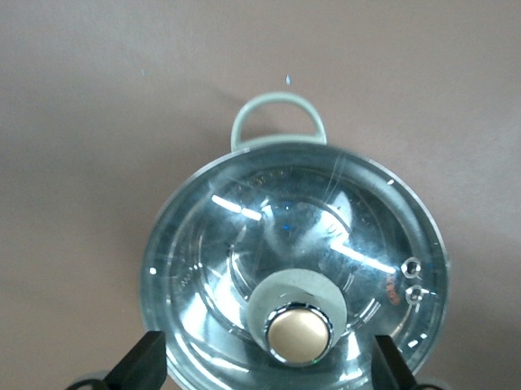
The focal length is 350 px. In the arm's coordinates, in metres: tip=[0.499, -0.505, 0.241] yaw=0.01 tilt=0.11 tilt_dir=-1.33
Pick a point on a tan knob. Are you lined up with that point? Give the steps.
Tan knob: pixel (299, 334)
Spot straight below the gripper: (273, 298)
Offset right in the picture ≈ 0.016 m
Offset up in the picture ≈ -0.019 m
Picture right, in the arm's axes = (cos(yaw), sin(yaw)) = (cos(0.01), sin(0.01)) = (1.000, 0.010)
Picture up, in the arm's axes = (-sin(yaw), cos(yaw)) = (-0.010, 1.000)
Move = offset right · picture right + offset up · picture up = 0.016 · (1.000, 0.010) + (-0.019) · (-0.010, 1.000) = (0.016, -0.019) m
Target = tip + move = (0.499, -0.505) + (0.016, -0.019) = (0.515, -0.524) m
Distance to move = √(0.016² + (-0.019)²) = 0.025 m
Lined up (within 0.02 m)? 0.025 ≥ 0.02, so no
